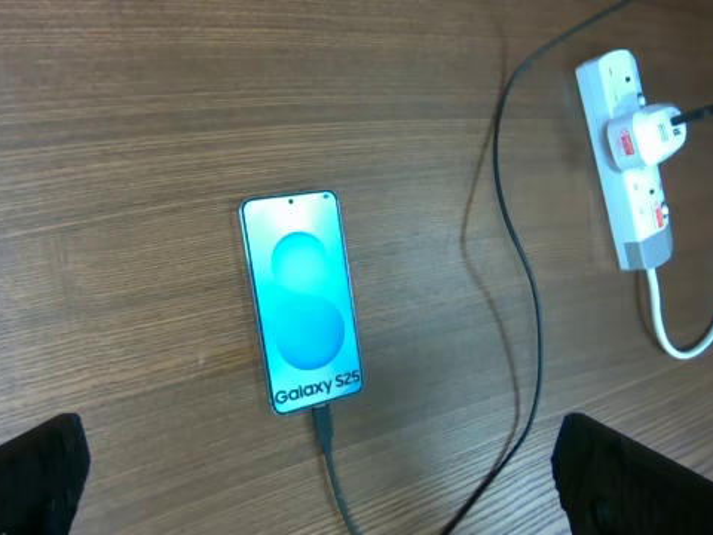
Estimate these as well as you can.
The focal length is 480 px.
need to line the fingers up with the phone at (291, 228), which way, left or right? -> Left.
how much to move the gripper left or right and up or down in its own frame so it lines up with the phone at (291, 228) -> Left: 22 millimeters, then down: 46 millimeters.
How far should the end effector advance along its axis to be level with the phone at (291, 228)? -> Approximately 233 millimeters.
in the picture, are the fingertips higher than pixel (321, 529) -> Yes.
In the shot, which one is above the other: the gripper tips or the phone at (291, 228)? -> The phone at (291, 228).
